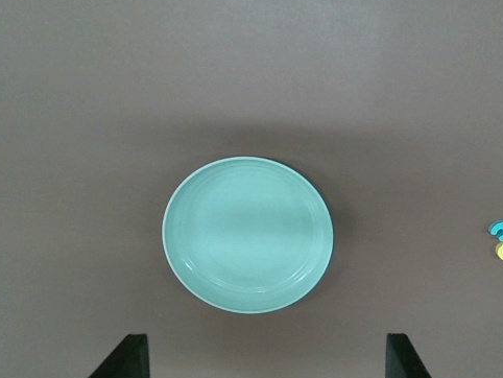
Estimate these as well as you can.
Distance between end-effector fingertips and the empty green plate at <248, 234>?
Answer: 32.7 centimeters
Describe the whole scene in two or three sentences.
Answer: An empty, round plate in a pale turquoise colour sits on a plain grey-brown surface. Two dark gripper fingers show at the bottom edge of the view. At the right edge, a small blue and yellow object is partly cut off.
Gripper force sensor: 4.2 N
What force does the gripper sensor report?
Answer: 4.2 N
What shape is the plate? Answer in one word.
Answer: Round
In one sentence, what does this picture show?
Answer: It shows an empty turquoise plate on a plain grey-brown surface, with dark gripper fingertips at the bottom and a bit of something blue and yellow at the right edge.
